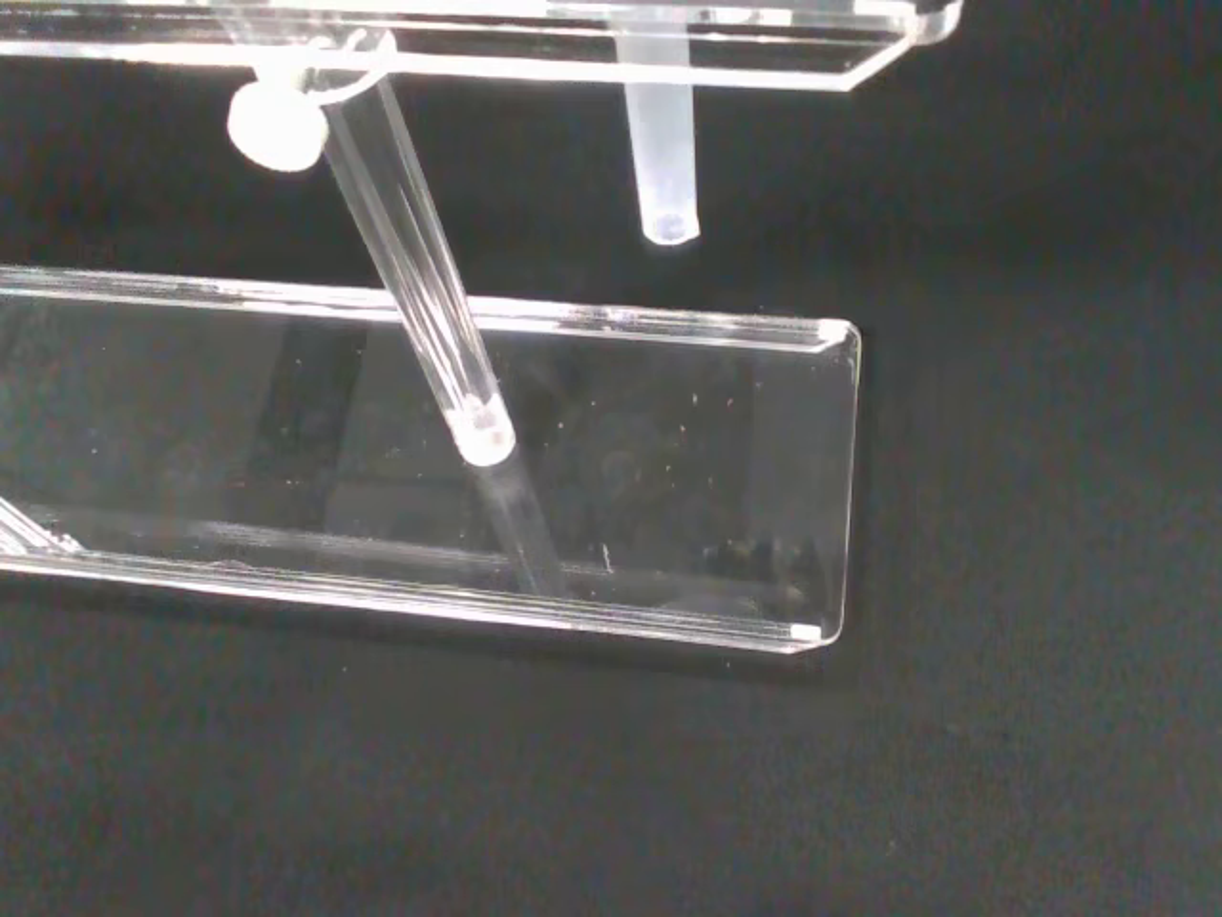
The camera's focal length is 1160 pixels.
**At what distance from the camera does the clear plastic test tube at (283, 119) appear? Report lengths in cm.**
approximately 16.9 cm

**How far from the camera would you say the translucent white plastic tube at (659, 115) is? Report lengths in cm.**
approximately 18.4 cm

